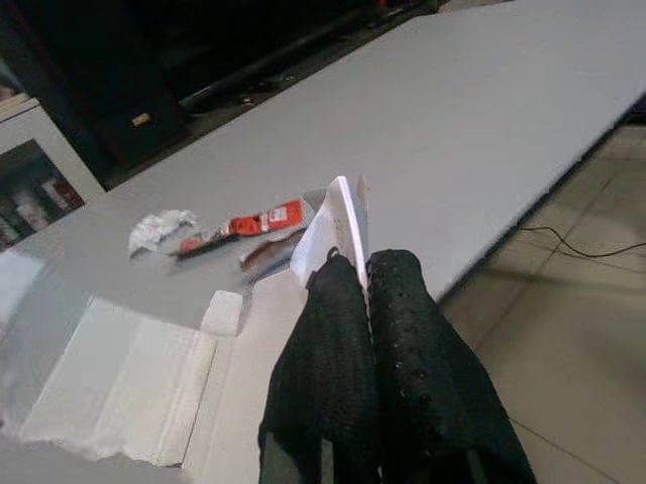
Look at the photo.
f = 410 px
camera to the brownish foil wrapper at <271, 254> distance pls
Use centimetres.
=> It's roughly 37.4 cm from the lens.
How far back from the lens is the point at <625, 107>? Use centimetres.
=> Close to 38.7 cm.
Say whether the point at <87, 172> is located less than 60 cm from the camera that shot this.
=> No.
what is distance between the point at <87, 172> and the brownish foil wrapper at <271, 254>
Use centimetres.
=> Roughly 103.1 cm in a straight line.
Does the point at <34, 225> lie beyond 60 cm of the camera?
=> Yes.
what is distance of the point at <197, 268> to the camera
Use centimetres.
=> About 42.2 cm.
